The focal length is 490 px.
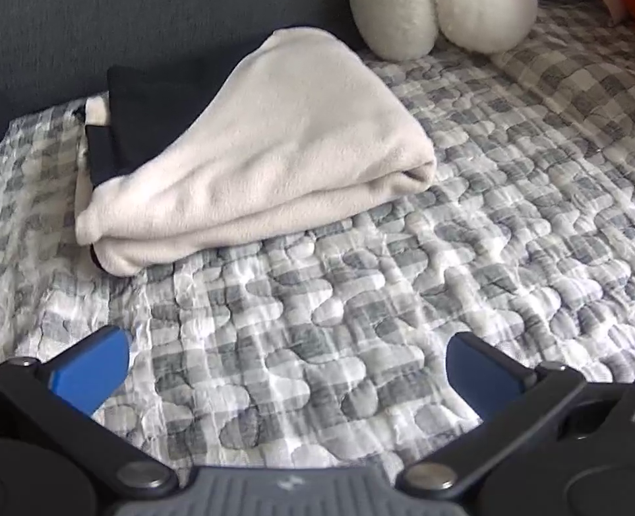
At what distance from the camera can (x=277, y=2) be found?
0.401 meters

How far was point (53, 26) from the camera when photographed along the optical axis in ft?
1.203

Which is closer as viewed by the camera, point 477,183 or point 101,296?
point 101,296

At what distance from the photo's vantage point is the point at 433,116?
1.087 ft

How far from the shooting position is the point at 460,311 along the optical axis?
0.215m

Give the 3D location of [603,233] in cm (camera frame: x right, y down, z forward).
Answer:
(15.5, -1.0, 23.3)

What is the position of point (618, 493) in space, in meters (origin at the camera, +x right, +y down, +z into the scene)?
(0.040, 0.031, 0.050)

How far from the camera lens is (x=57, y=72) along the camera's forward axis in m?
0.390

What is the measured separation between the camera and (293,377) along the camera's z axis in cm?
20.1

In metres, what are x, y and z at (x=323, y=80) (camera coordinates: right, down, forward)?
(0.005, -0.112, 0.298)

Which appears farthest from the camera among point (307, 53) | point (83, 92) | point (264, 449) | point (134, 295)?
point (83, 92)

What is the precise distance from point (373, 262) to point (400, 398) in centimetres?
7.5

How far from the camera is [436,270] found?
0.233m

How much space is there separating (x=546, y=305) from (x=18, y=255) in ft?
1.012

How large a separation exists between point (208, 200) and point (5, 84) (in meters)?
0.309

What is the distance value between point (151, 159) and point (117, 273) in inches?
2.78

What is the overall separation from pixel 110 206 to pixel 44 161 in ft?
0.573

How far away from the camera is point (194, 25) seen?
0.397m

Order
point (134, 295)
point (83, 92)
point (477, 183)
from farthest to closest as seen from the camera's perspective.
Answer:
point (83, 92) > point (477, 183) > point (134, 295)

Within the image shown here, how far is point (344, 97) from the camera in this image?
11.19 inches

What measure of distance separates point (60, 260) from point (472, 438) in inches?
10.71

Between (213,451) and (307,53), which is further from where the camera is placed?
(307,53)
